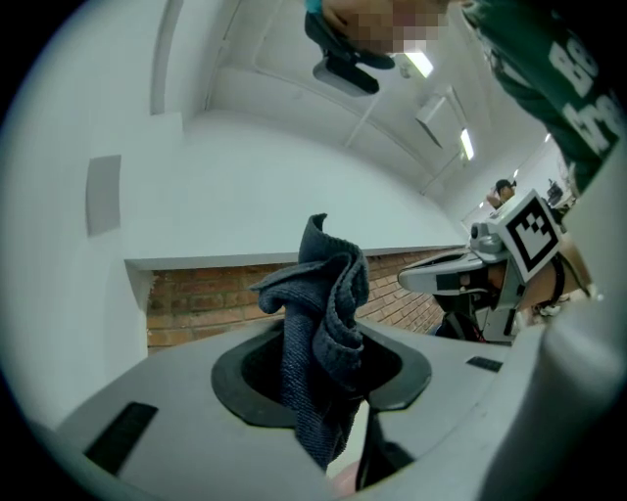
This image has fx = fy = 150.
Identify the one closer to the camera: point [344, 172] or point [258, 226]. point [258, 226]
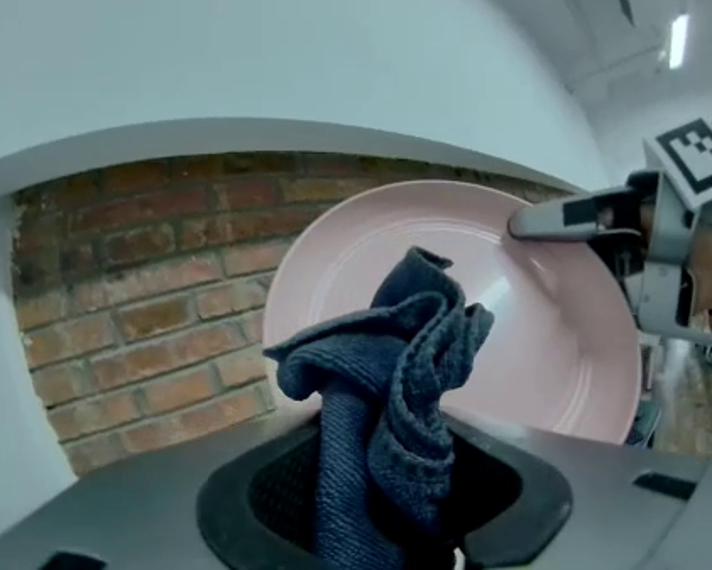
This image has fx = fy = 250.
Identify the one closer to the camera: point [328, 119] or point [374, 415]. point [374, 415]
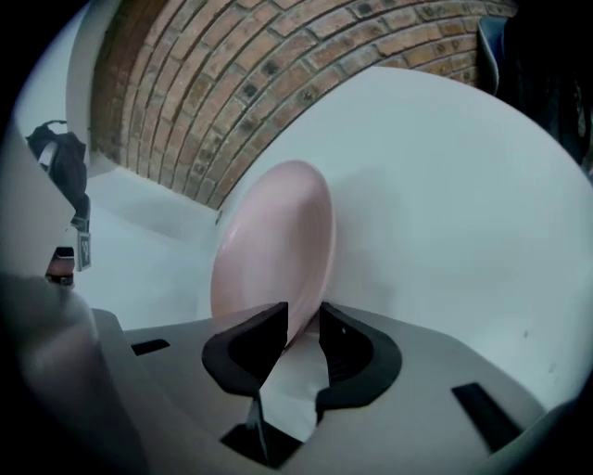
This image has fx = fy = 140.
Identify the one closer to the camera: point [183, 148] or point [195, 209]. point [183, 148]
